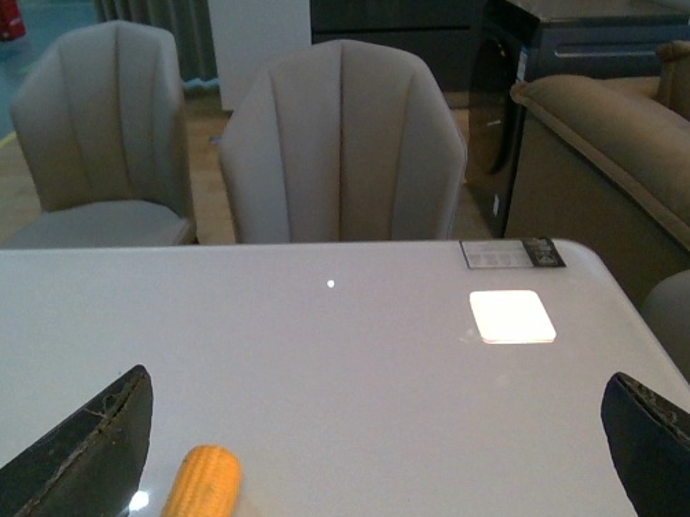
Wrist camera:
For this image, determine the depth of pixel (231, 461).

43.6 centimetres

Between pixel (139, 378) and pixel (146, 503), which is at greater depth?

pixel (146, 503)

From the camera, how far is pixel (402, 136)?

105.6 centimetres

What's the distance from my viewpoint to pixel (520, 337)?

65.7 centimetres

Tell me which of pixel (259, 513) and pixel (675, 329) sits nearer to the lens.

pixel (259, 513)

